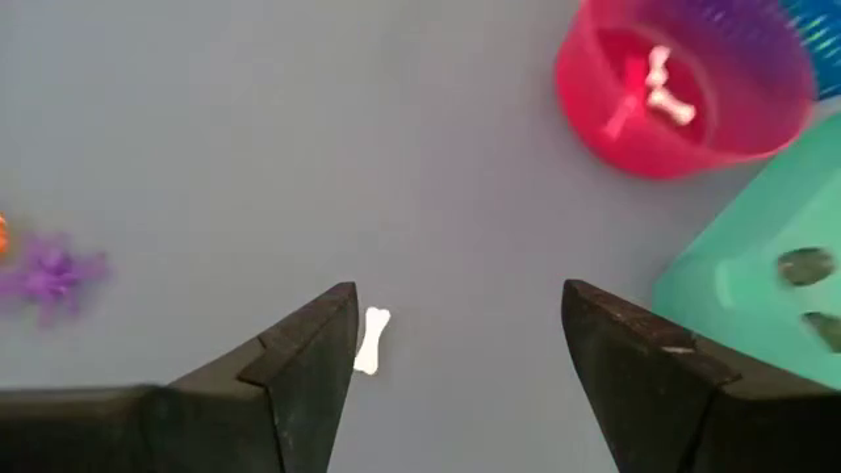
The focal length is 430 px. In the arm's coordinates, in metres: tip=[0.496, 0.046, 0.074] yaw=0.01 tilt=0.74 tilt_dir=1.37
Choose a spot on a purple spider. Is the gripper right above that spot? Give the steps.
Purple spider: pixel (57, 277)
Where the gripper would land: (413, 341)
Gap right in the picture ≈ -0.131 m
Gap up in the picture ≈ 0.017 m
Picture right, in the arm's axes = (cos(yaw), sin(yaw)) = (cos(0.01), sin(0.01)) = (1.000, 0.010)
Picture up, in the arm's axes = (-sin(yaw), cos(yaw)) = (-0.010, 1.000)
Move = gap right × picture right + gap up × picture up = -0.131 × (1.000, 0.010) + 0.017 × (-0.010, 1.000) = (-0.131, 0.016) m
Goal = tip + move = (0.496, 0.046) + (-0.131, 0.016) = (0.365, 0.062) m
Length of the move = √((-0.131)² + 0.016²) = 0.132 m
Lined up (within 0.02 m)? 0.132 ≥ 0.02, so no
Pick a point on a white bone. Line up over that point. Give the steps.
White bone: pixel (371, 340)
Where the gripper would land: (413, 341)
Gap right in the picture ≈ -0.017 m
Gap up in the picture ≈ -0.001 m
Picture right, in the arm's axes = (cos(yaw), sin(yaw)) = (cos(0.01), sin(0.01)) = (1.000, 0.010)
Picture up, in the arm's axes = (-sin(yaw), cos(yaw)) = (-0.010, 1.000)
Move = gap right × picture right + gap up × picture up = -0.017 × (1.000, 0.010) + (-0.001) × (-0.010, 1.000) = (-0.017, -0.001) m
Goal = tip + move = (0.496, 0.046) + (-0.017, -0.001) = (0.479, 0.045) m
Length of the move = √((-0.017)² + (-0.001)²) = 0.017 m
Lined up before moving (within 0.02 m)? 0.017 < 0.02, so yes
